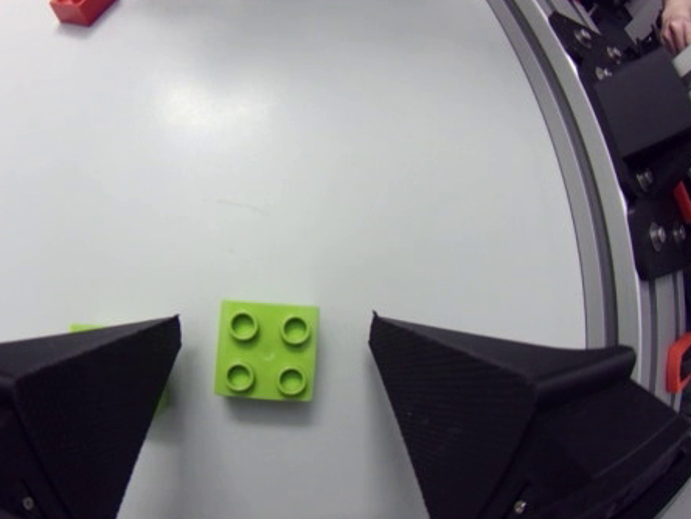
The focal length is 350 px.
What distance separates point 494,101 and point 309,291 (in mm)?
145

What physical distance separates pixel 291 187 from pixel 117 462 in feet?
0.37

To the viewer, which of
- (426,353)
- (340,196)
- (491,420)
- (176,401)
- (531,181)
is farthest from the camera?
(531,181)

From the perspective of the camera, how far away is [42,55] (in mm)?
119

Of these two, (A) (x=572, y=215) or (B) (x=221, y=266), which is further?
(A) (x=572, y=215)

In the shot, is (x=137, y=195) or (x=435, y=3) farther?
(x=435, y=3)

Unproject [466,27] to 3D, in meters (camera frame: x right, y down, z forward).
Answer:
(0.086, -0.143, 0.182)

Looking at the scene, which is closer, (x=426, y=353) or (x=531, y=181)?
(x=426, y=353)

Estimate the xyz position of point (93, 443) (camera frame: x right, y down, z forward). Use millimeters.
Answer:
(-51, 42, 55)

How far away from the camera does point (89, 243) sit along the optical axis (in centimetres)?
11.4

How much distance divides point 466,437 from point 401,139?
4.91 inches

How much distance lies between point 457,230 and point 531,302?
54 mm

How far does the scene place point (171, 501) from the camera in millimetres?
104

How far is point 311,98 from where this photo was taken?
146 mm

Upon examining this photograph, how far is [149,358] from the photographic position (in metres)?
0.09

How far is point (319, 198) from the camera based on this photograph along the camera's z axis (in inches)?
5.45

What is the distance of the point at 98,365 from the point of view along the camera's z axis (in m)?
0.06

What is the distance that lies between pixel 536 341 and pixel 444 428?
101 millimetres

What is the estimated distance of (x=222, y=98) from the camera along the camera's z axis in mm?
137

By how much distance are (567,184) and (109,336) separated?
0.22 metres

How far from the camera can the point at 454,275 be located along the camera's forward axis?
5.74 inches

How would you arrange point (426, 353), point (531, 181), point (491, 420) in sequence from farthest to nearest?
point (531, 181) > point (426, 353) > point (491, 420)

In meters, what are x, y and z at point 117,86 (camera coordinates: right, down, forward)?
(-0.105, -0.083, 0.127)
